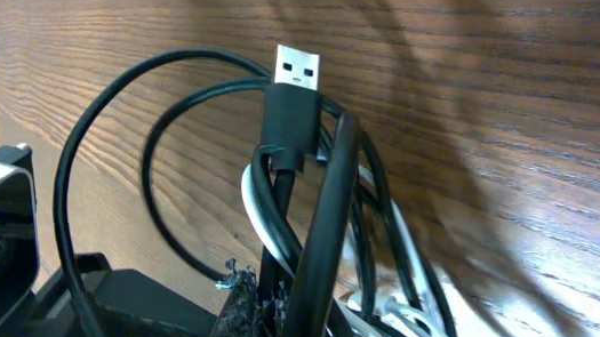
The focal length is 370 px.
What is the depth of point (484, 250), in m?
0.134
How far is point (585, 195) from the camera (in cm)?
11.3
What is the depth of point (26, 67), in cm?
45.4
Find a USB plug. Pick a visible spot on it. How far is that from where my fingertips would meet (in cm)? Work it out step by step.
Where the fingertips would meet: pixel (257, 306), depth ~ 9.5 cm
USB plug: pixel (296, 67), depth ~ 12.0 cm
Forward = object depth - fingertip depth = 12.0 - 9.5 = 2.5 cm
Right of the fingertips ~ 1.3 cm
Down from the fingertips ~ -6.8 cm
Distance = sqrt(forward**2 + right**2 + down**2) = sqrt(2.5**2 + 1.3**2 + (-6.8)**2) = 7.4 cm
